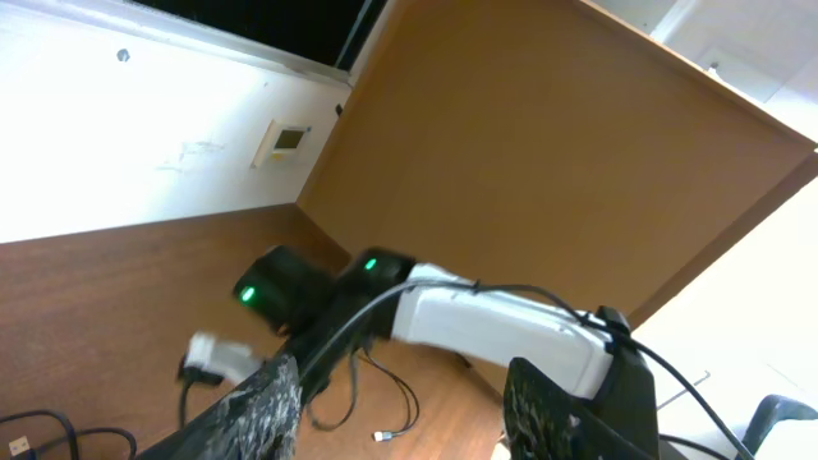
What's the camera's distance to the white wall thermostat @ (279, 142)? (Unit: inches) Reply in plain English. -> Measured from the camera, the white wall thermostat @ (279, 142) is 37.9 inches away.
